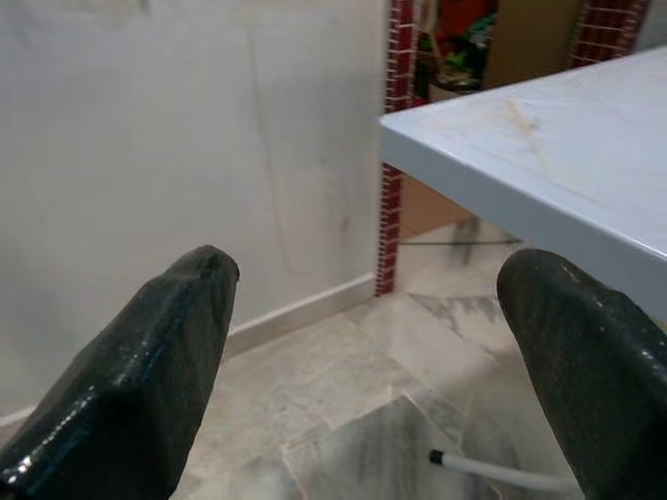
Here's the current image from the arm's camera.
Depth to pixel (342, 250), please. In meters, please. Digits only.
1.135
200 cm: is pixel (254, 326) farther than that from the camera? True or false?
False.
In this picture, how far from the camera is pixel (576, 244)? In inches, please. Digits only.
11.9
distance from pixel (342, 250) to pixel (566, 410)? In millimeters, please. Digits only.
1060
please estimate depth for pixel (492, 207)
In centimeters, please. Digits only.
35.9
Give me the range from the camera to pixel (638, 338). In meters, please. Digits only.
0.063
